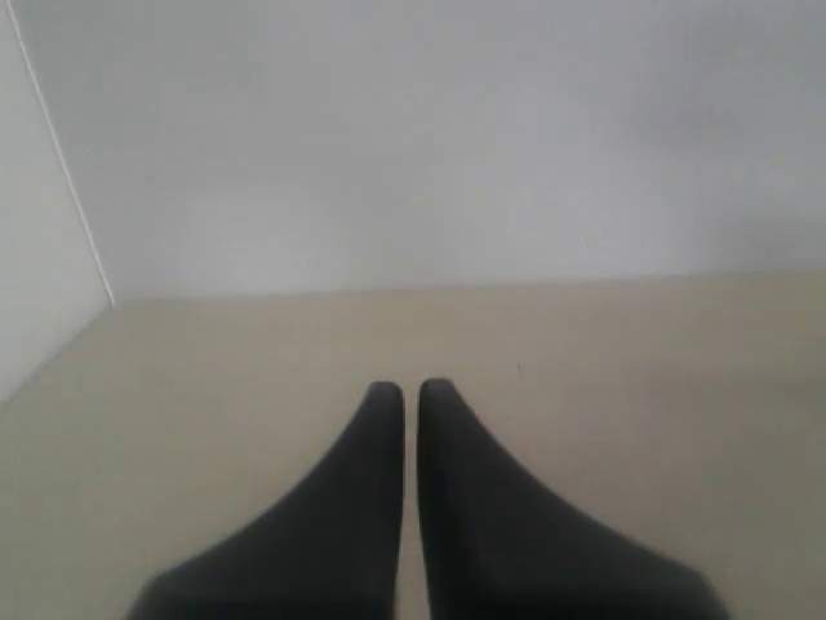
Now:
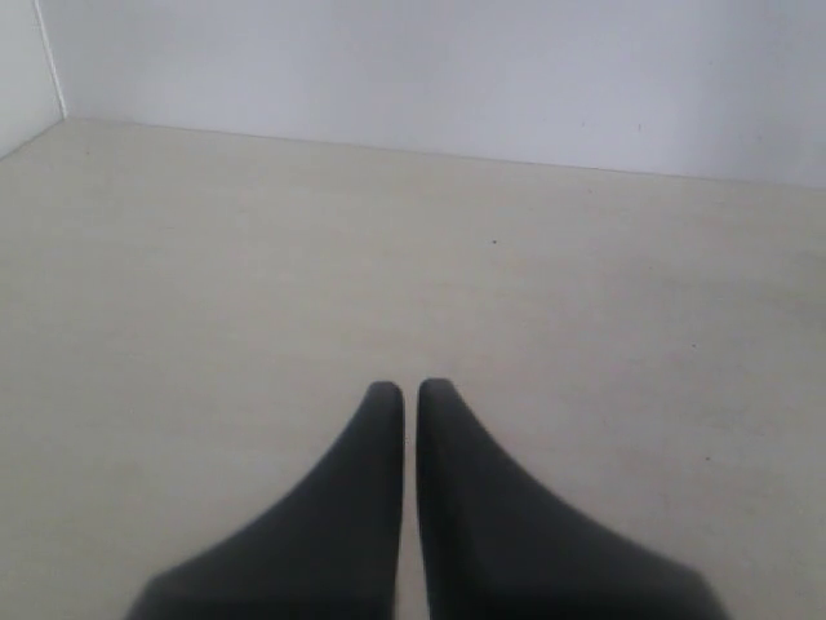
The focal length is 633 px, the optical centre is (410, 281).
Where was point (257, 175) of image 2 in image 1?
[285, 338]
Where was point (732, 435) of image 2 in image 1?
[776, 553]
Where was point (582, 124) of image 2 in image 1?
[580, 245]
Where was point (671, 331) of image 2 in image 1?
[700, 445]
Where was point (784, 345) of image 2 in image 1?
[814, 445]
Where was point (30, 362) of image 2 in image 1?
[93, 567]
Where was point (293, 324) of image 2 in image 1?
hidden
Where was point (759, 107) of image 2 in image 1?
[744, 208]
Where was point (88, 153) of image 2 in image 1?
[131, 340]
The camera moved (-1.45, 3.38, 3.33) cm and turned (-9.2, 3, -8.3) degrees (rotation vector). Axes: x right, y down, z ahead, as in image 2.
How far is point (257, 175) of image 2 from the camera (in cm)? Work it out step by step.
Same point in image 1: (285, 338)
Lens distortion: small
Corrected for the turn = (285, 338) rotated by (9.2, -3, 8.3) degrees = (250, 215)
Parallax in y = 215 - 175 = 40 px
Pixels from centre = 215 - 281 = -66 px
Depth = (focal length * move down - pixels from centre * move ahead) / parallax = (633 * 3.38 - (-66) * 3.33) / 40 = (2139.54 - (-219.78)) / 40 = 2359.32 / 40 = 59.0 cm
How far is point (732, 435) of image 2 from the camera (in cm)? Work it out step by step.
Same point in image 1: (776, 553)
Lens distortion: small
Corrected for the turn = (776, 553) rotated by (9.2, -3, 8.3) degrees = (682, 477)
Parallax in x = 682 - 732 = -50 px
Pixels from centre = 682 - 410 = 272 px
Depth = (focal length * move right - pixels from centre * move ahead) / parallax = (633 * (-1.45) - 272 * 3.33) / (-50) = (-917.85 - 905.76) / (-50) = -1823.61 / (-50) = 36.5 cm
